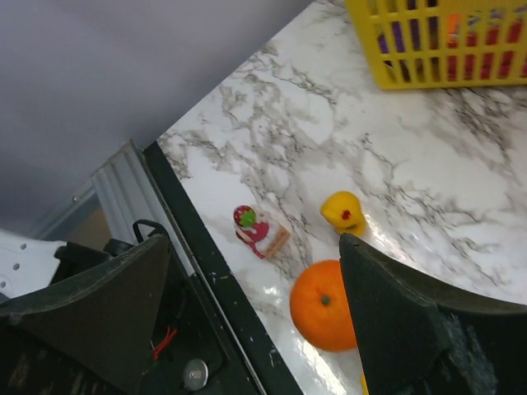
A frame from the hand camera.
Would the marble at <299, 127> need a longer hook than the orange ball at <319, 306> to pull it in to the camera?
yes
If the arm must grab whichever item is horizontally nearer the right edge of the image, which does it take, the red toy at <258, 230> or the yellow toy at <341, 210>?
the yellow toy
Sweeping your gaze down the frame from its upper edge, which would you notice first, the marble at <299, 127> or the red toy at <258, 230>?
the marble
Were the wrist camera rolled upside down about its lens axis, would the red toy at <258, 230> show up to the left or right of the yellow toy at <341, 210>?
right
